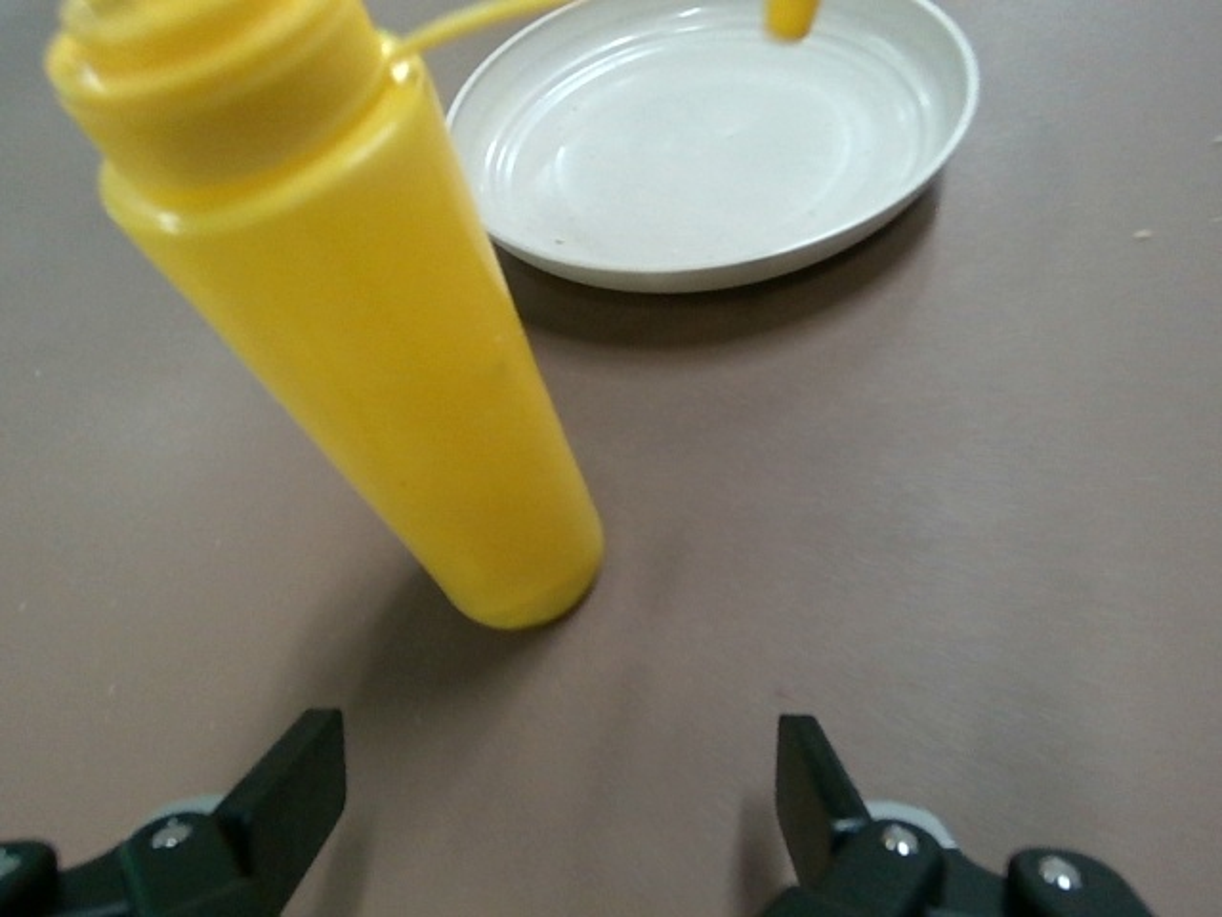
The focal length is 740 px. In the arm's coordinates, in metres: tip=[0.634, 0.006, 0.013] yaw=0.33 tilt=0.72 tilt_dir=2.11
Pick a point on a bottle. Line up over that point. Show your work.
Bottle: at (365, 325)
Spot straight below the gripper: (580, 743)
Gap right in the image ≈ -0.007 m
Gap up in the image ≈ 0.034 m
Image right, in the arm's axes = (cos(yaw), sin(yaw)) = (cos(0.33), sin(0.33)) = (0.946, 0.324)
Image up, in the arm's axes = (-sin(yaw), cos(yaw)) = (-0.324, 0.946)
Move = gap right * image right + gap up * image up = -0.007 * (0.946, 0.324) + 0.034 * (-0.324, 0.946) = (-0.018, 0.030) m
New position = tip + move = (0.634, 0.006) + (-0.018, 0.030) = (0.616, 0.036) m
Distance to move = sqrt((-0.018)^2 + 0.030^2) = 0.035 m
Already lined up (within 0.02 m)? 0.035 >= 0.02, so no
